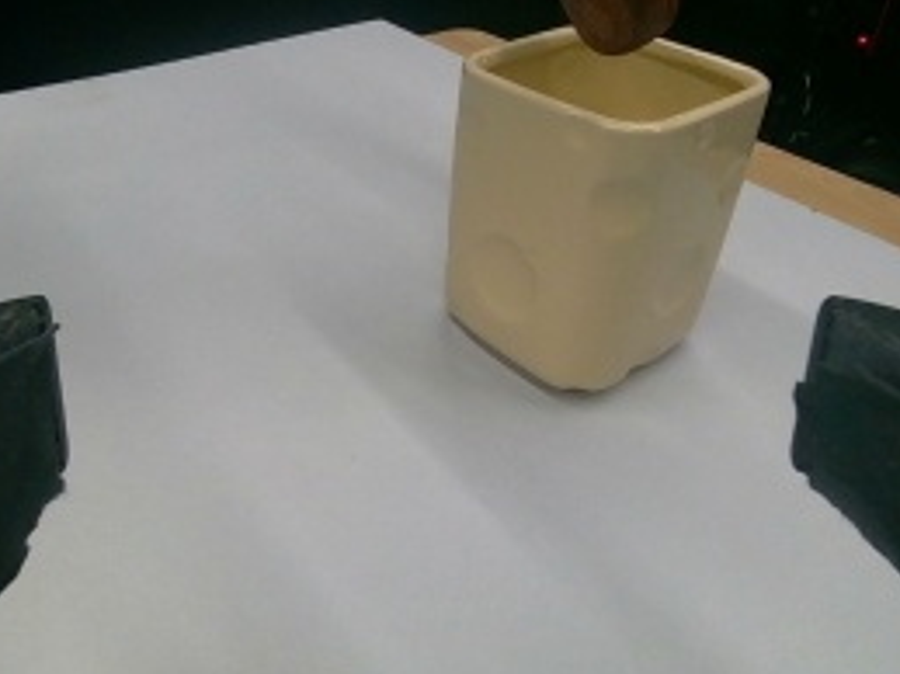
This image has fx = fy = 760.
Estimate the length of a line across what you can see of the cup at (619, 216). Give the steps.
True size ≈ 10.0 cm
Opposite edges: (452, 168), (722, 246)
Size in the image = √((722 - 452)² + (246 - 168)²) = 281 px
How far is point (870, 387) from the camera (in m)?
0.073
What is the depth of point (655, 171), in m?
0.219
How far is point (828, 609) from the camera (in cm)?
20.7
